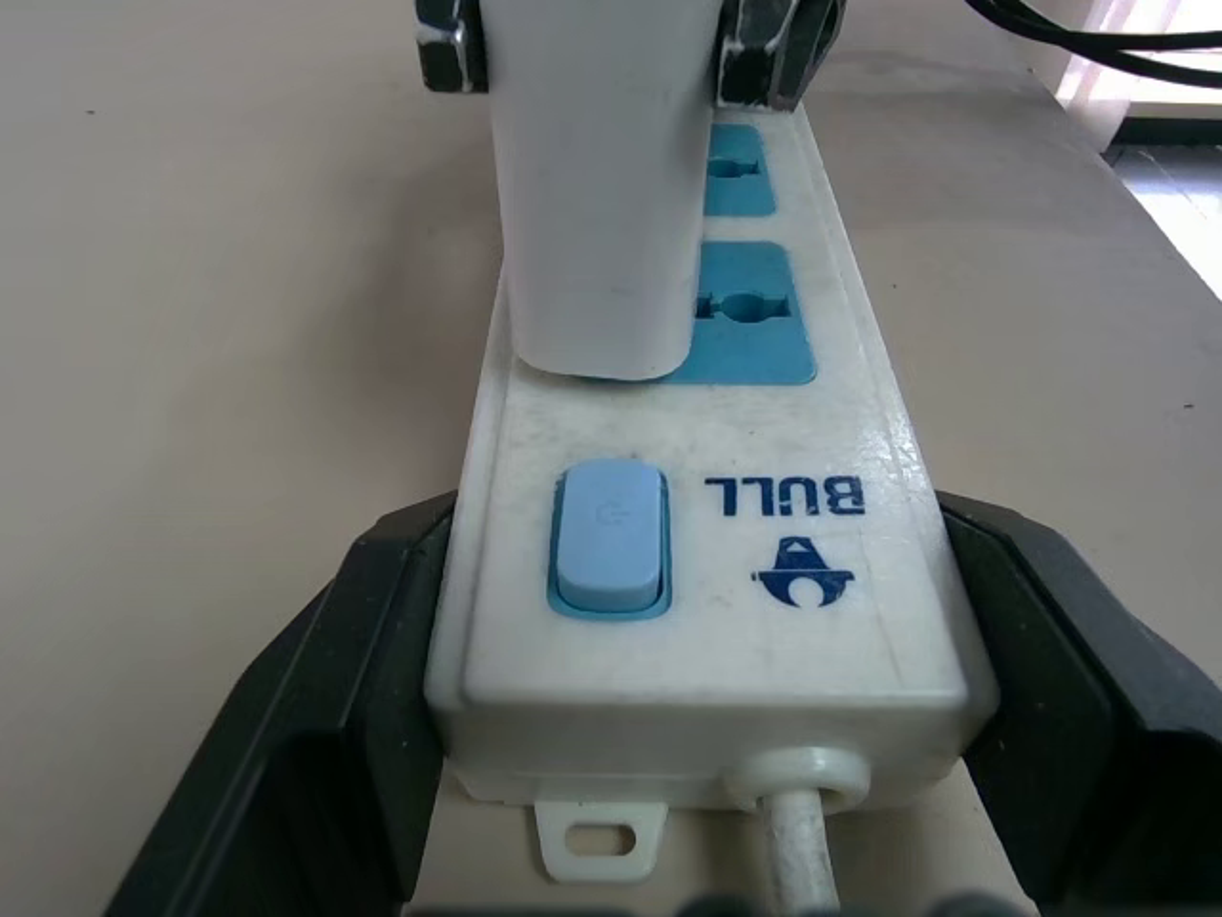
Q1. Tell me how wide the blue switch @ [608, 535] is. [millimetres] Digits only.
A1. 13

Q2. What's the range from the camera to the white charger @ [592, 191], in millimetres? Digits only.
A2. 82

